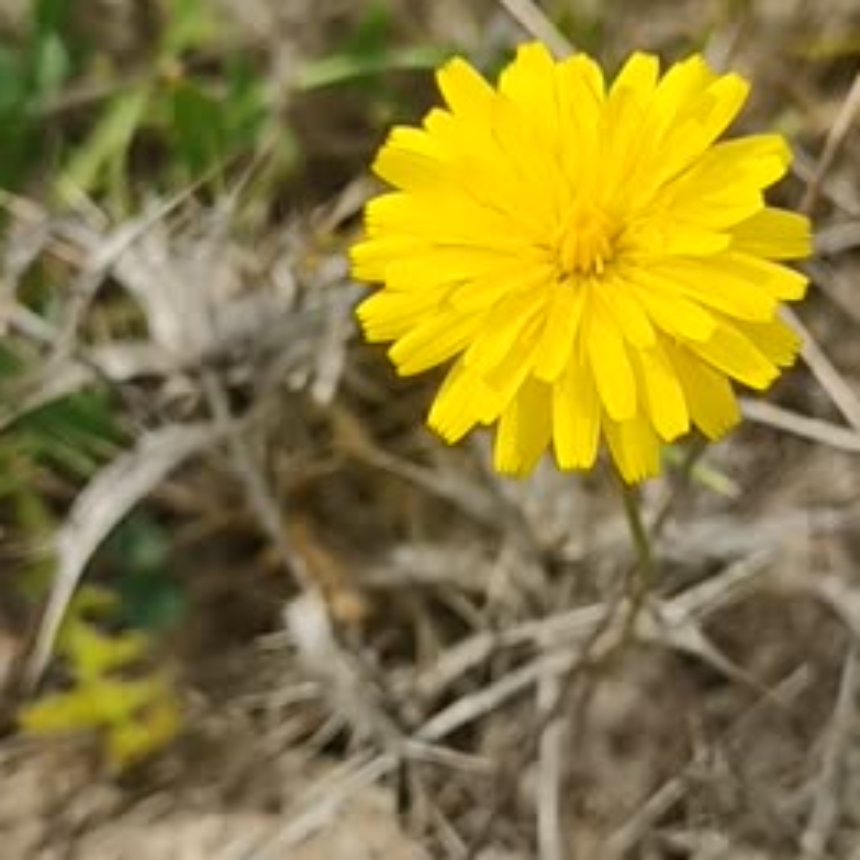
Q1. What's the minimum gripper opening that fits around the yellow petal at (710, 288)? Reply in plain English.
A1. Maybe 0.3 cm.

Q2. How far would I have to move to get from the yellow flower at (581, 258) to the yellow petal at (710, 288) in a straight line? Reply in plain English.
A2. Just about 1.1 cm.

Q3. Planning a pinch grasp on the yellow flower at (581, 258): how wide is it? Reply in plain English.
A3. About 3.4 cm across.

